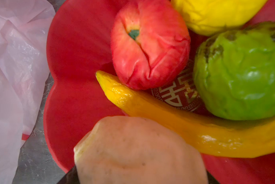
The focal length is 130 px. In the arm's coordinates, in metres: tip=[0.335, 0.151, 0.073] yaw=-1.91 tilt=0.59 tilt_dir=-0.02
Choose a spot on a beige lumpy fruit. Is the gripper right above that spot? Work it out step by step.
Beige lumpy fruit: pixel (138, 161)
Going straight down, the gripper lands at: (133, 169)
Offset right in the picture ≈ 0.008 m
Offset up in the picture ≈ 0.016 m
Picture right, in the arm's axes = (cos(yaw), sin(yaw)) = (cos(-1.91), sin(-1.91)) = (-0.333, -0.943)
Picture up, in the arm's axes = (-sin(yaw), cos(yaw)) = (0.943, -0.333)
Move = offset right × picture right + offset up × picture up = 0.008 × (-0.333, -0.943) + 0.016 × (0.943, -0.333) = (0.012, -0.013) m
New position = tip + move = (0.335, 0.151) + (0.012, -0.013) = (0.347, 0.138) m
Length of the move = √(0.012² + (-0.013)²) = 0.018 m
Lined up (within 0.02 m)? 0.018 < 0.02, so yes
